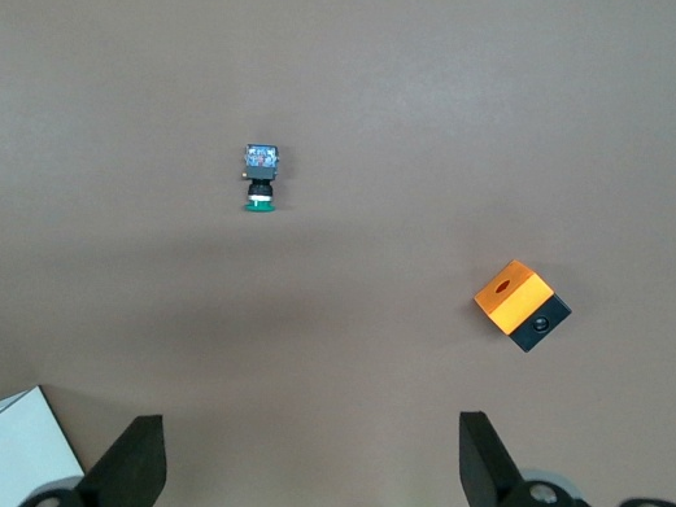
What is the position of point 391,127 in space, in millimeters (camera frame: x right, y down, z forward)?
(64, -152, 600)

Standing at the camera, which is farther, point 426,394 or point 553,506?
point 426,394

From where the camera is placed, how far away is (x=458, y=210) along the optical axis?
0.617 meters

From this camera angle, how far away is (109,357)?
66.9cm

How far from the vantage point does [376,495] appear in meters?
0.701

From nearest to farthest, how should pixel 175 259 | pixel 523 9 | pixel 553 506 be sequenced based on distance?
pixel 553 506 < pixel 523 9 < pixel 175 259

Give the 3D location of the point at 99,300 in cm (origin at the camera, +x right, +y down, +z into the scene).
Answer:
(-30.9, 6.0, 65.5)

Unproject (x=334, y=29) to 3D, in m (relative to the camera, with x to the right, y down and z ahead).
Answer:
(-0.005, -0.263, 0.580)

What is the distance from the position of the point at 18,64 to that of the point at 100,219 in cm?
20.7

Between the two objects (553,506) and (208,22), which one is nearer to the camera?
(553,506)

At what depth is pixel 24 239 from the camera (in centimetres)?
64.1

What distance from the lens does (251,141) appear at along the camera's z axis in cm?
60.9

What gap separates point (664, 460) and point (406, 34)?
25.93 inches

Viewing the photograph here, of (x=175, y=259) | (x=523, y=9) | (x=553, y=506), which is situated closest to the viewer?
(x=553, y=506)

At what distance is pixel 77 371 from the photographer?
67.5cm

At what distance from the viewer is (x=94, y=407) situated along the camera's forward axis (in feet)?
2.246

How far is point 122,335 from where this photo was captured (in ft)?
2.175

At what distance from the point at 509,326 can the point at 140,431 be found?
49.6 cm

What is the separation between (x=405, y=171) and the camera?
61.0cm

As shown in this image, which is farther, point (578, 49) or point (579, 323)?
point (579, 323)

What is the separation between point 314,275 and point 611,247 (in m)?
0.375

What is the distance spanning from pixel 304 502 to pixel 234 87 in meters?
0.562

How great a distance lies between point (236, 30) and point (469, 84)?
0.282 m
